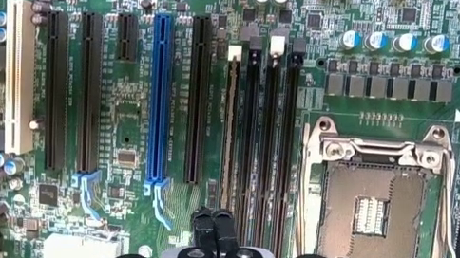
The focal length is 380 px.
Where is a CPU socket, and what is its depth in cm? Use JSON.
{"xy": [373, 208], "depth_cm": 19.6}
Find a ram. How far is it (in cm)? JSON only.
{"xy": [232, 126], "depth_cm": 20.1}
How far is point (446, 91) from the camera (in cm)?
18.1
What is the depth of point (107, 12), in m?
0.209
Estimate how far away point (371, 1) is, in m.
0.189
